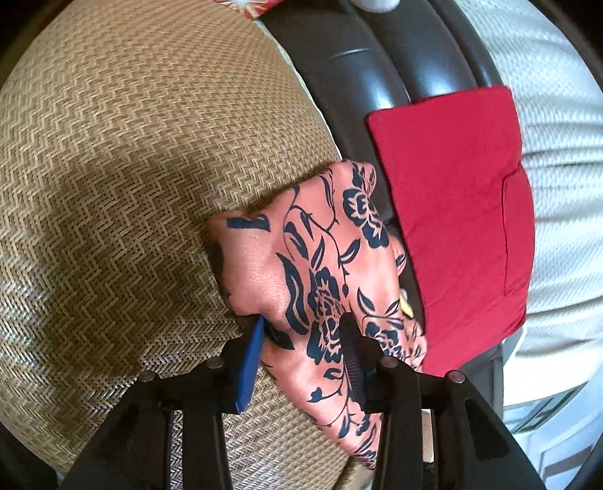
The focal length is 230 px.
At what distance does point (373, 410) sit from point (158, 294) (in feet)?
0.310

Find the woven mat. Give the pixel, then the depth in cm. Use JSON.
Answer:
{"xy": [132, 189], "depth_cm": 7.9}

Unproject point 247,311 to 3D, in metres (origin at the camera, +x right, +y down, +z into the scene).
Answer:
(-0.025, 0.026, 0.107)

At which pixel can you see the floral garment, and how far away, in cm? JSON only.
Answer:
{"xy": [320, 271], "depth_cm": 15.8}

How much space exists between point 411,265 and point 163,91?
49.3cm

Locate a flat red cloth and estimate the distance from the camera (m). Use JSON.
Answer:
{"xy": [452, 226], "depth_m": 0.420}

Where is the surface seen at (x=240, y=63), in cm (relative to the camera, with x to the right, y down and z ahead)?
(-5.6, -18.3, 15.8)

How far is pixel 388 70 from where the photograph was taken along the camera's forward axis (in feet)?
1.000

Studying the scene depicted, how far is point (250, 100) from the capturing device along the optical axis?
16.0cm

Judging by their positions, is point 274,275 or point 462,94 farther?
point 462,94

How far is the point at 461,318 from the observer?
51.1 cm

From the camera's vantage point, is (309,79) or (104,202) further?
(309,79)

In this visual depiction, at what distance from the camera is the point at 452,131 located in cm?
34.6

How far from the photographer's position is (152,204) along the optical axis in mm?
87

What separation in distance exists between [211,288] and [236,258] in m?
0.022

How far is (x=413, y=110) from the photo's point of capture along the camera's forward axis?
33.1cm

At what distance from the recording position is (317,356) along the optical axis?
5.08 inches

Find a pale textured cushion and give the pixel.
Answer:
(558, 132)

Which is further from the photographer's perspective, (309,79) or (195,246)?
(309,79)

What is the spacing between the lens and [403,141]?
0.355 metres

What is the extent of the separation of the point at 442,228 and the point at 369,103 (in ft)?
0.948
